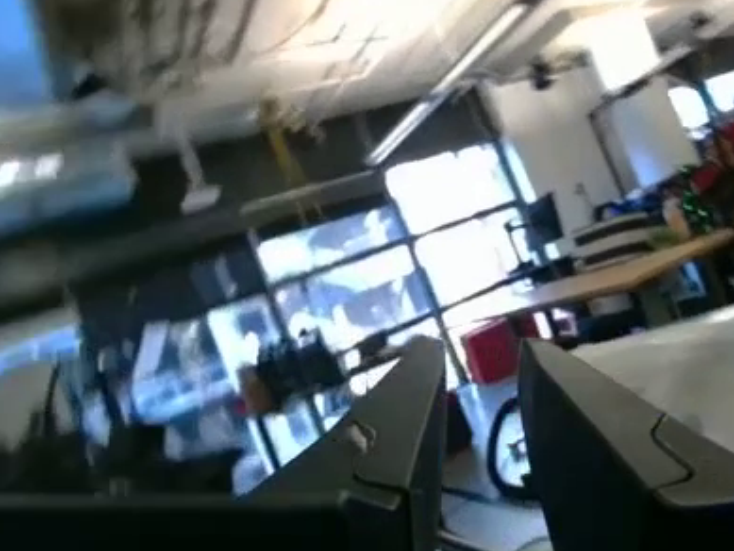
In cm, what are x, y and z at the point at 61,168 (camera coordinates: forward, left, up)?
(419.9, 195.9, 69.1)

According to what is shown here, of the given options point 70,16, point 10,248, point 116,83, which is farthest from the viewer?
point 10,248

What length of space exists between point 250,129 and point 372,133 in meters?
0.989

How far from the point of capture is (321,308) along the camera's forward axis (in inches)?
188.68

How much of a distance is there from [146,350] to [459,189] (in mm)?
2709

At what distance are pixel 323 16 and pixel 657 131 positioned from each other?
2.656 metres

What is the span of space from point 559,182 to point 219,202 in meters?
2.732

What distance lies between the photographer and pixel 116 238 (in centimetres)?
474.6

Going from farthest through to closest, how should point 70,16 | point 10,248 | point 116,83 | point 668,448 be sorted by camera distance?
1. point 10,248
2. point 116,83
3. point 70,16
4. point 668,448

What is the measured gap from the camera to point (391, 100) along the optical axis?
17.147 ft

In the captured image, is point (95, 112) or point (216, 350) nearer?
point (95, 112)

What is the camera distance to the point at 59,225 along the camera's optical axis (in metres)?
4.703

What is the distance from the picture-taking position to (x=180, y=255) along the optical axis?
4774mm

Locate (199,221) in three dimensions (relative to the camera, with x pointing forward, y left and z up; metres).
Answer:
(4.857, 1.260, 0.411)

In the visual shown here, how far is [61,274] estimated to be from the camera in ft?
15.137

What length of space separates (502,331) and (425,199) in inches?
50.89

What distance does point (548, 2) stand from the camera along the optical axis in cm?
416.5

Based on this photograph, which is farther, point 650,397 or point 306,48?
point 306,48

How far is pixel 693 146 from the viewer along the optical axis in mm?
4382

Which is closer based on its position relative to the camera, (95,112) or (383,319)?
(95,112)

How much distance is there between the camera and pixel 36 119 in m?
3.691

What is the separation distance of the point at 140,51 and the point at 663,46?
12.579 feet

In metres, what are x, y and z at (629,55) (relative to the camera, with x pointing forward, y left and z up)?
(4.815, -2.156, 1.810)
